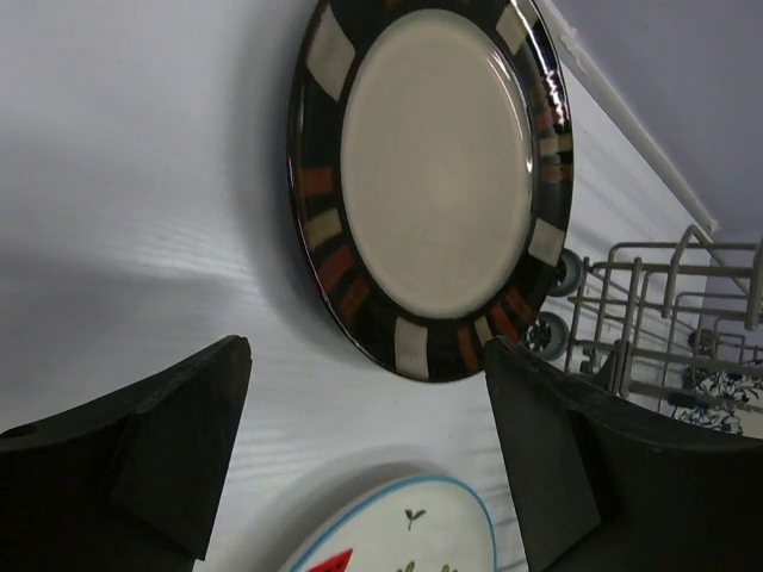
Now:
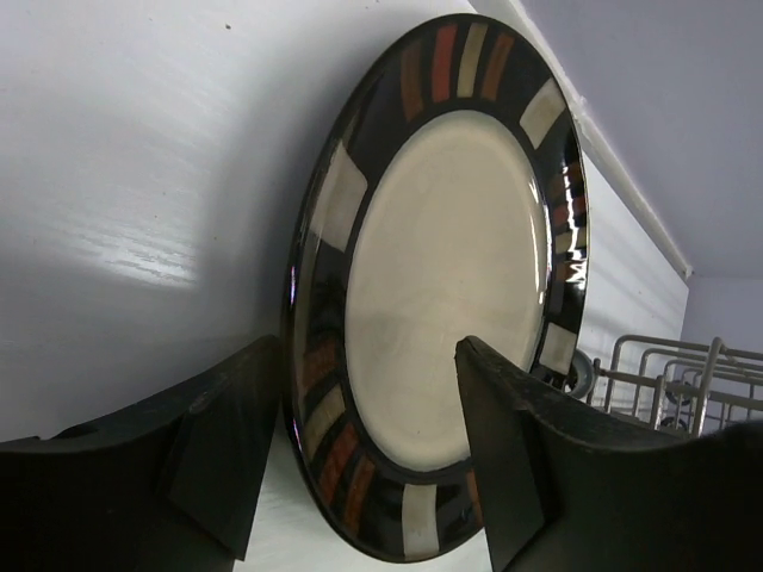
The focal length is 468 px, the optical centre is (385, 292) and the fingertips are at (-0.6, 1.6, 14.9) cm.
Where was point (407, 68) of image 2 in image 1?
out of view
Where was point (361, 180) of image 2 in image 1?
[349, 47]
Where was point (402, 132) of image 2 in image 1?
[383, 18]
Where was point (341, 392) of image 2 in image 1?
[338, 216]
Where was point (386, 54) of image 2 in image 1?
out of view
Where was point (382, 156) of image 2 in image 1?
[366, 32]
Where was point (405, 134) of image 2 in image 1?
[386, 20]
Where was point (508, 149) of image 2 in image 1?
[487, 51]
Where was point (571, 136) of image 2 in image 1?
[548, 45]
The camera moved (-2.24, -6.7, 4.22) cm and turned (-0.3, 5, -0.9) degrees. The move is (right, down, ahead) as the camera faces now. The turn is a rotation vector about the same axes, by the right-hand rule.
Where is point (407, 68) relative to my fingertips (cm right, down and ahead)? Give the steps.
Match in image 1: out of view, so can't triangulate
Depth ≈ 14.7 cm
Right of the camera = (x - centre x) × depth / focal length = (407 - 385) × 14.7 / 468 = 0.7 cm
Down from the camera = (y - centre y) × depth / focal length = (68 - 292) × 14.7 / 468 = -7.0 cm
Offset = (right, down, depth) - fingertips = (0.7, -7.0, 14.7) - (-0.6, 1.6, 14.9) = (1.3, -8.6, -0.2) cm
Between the fingers? no
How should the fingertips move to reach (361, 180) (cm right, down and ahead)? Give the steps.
Match in image 1: (349, 47)
Lens distortion: small
Corrected for the turn = (349, 47) rotated by (0.3, -5, 0.9) degrees = (311, 40)
Parallax in y = 40 - 180 = -140 px
Pixels from centre = 40 - 292 = -252 px
Depth = (focal length × move down - pixels from centre × move ahead) / parallax = (468 × (-6.7) - (-252) × 4.22) / (-140) = (-3135.6 - (-1063.44)) / (-140) = -2072.16 / (-140) = 14.8 cm
Right of the camera = (x - centre x) × depth / focal length = (361 - 385) × 14.8 / 468 = -0.8 cm
Down from the camera = (y - centre y) × depth / focal length = (180 - 292) × 14.8 / 468 = -3.5 cm
Offset = (right, down, depth) - fingertips = (-0.8, -3.5, 14.8) - (-0.6, 1.6, 14.9) = (-0.2, -5.1, -0.1) cm
Between the fingers? no
